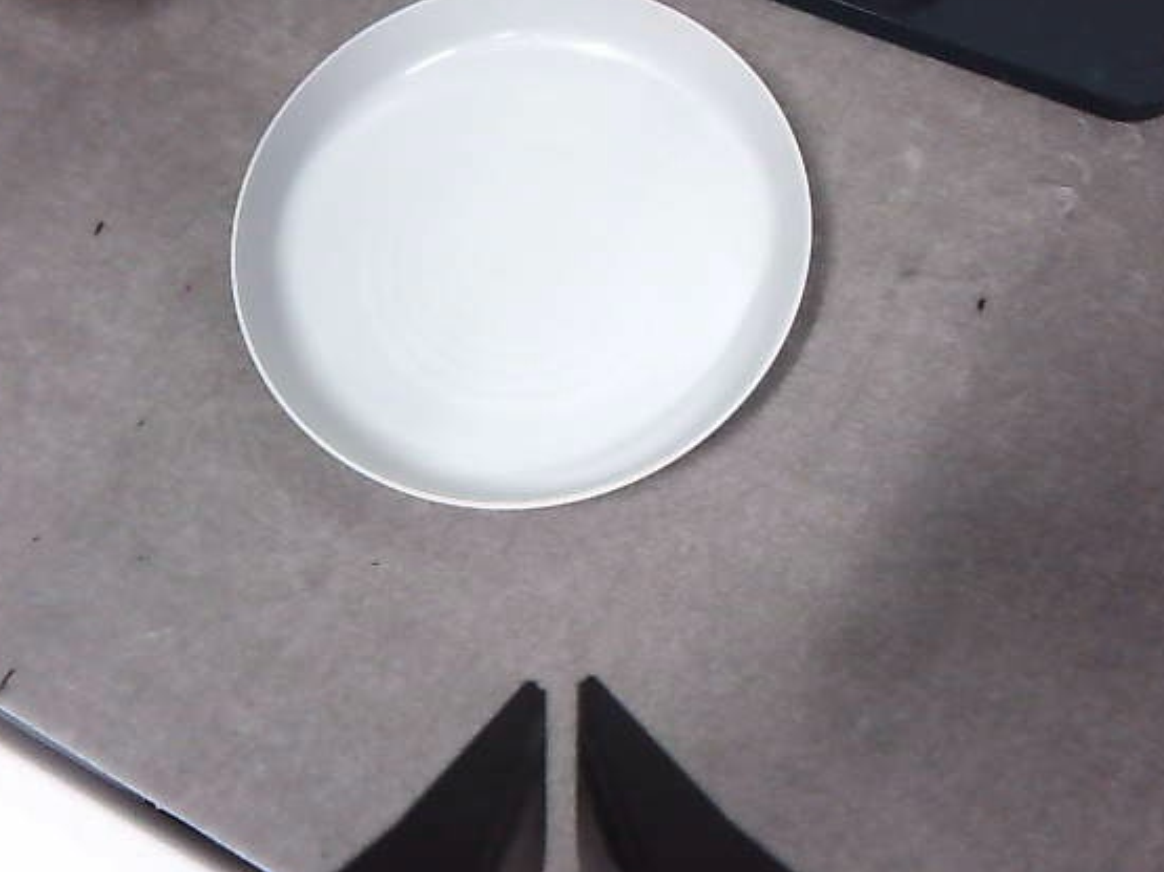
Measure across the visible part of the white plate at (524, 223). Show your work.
True size ≈ 18.6 cm
Edges: (234, 245), (809, 245)
Size in pixels = 809 - 234 = 575 px
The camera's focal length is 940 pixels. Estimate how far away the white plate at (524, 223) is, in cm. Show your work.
Depth = focal length × true size / size in pixels = 940 × 18.6 / 575 = 30.4 cm
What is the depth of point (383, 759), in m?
0.284
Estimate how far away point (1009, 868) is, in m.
0.260
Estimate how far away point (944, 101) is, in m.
0.321
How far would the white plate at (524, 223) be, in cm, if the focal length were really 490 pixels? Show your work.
Depth = focal length × true size / size in pixels = 490 × 18.6 / 575 = 15.9 cm
